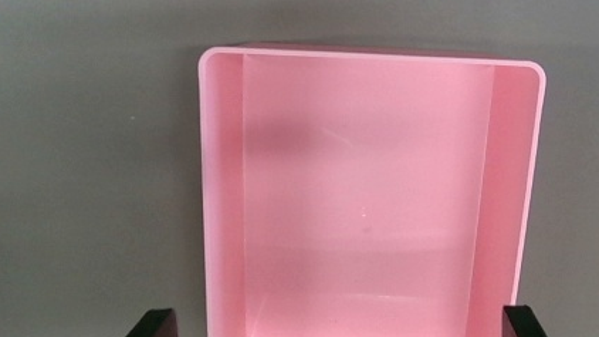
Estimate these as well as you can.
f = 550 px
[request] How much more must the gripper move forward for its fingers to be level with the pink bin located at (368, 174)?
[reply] 0.341 m
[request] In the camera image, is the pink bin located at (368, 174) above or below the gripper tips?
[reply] above
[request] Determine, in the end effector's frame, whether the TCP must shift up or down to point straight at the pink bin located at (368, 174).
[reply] down
